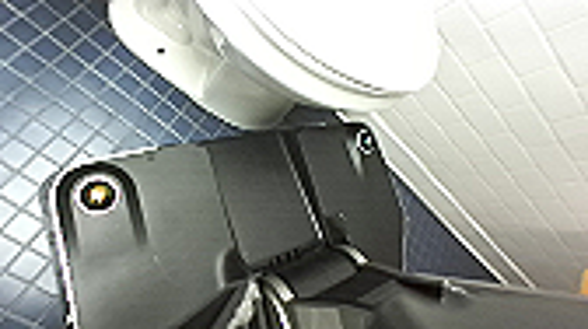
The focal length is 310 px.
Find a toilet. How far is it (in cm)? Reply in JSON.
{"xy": [257, 54], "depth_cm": 46.3}
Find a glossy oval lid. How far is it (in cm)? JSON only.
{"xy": [369, 36], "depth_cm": 50.0}
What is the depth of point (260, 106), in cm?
77.5
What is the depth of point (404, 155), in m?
1.109
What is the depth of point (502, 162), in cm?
93.4
